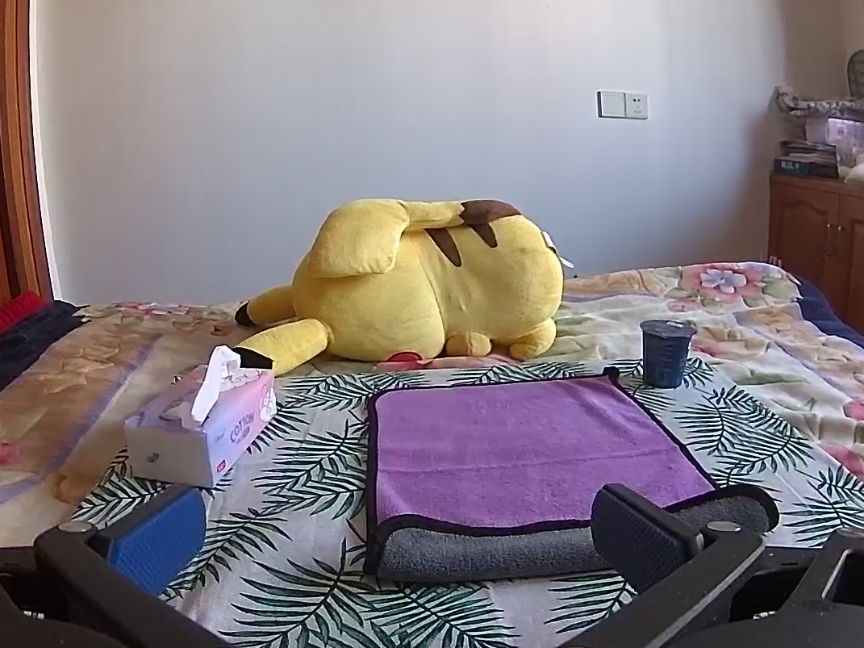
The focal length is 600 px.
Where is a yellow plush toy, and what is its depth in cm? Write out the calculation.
Position in the image: (394, 277)
Edge pixels: (394, 200), (403, 352)
Span in pixels = sqrt((403 - 394)^2 + (352 - 200)^2) = 152 px
Actual span: about 21.7 cm
Depth = focal length * actual span / span in pixels = 600 * 21.7 / 152 = 85.7 cm
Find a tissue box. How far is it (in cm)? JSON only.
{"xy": [175, 448], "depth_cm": 48.3}
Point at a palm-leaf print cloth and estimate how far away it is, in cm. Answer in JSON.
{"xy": [273, 579], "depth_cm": 37.3}
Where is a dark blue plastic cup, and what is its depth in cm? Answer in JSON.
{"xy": [668, 339], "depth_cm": 63.9}
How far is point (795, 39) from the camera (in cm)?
161.3
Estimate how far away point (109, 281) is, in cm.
186.4
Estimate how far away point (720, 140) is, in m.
1.745
